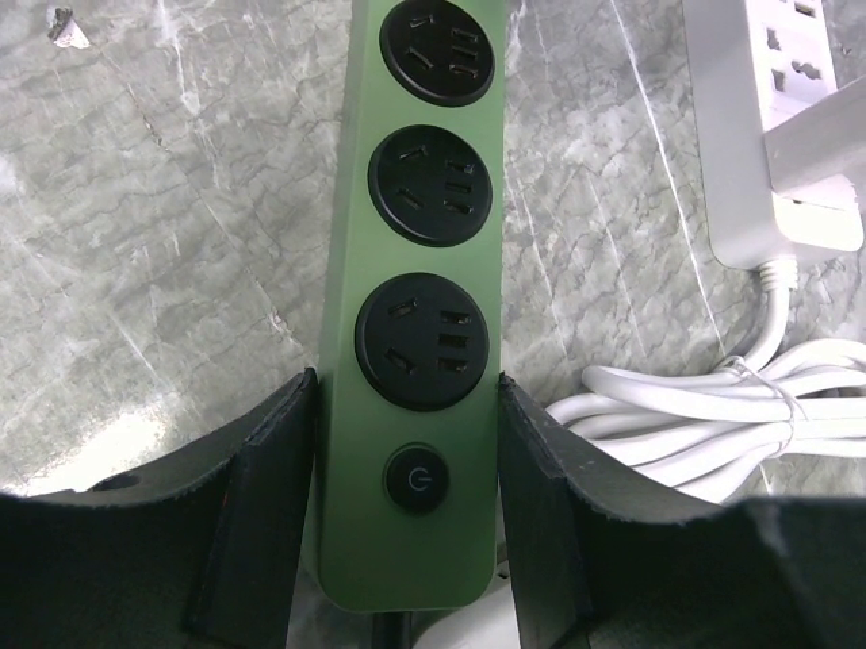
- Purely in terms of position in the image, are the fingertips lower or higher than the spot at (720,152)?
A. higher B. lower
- B
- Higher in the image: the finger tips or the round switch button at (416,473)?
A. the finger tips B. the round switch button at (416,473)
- A
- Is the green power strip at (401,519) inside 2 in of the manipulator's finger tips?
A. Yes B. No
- A
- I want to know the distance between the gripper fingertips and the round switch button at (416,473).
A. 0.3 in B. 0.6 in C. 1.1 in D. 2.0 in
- C
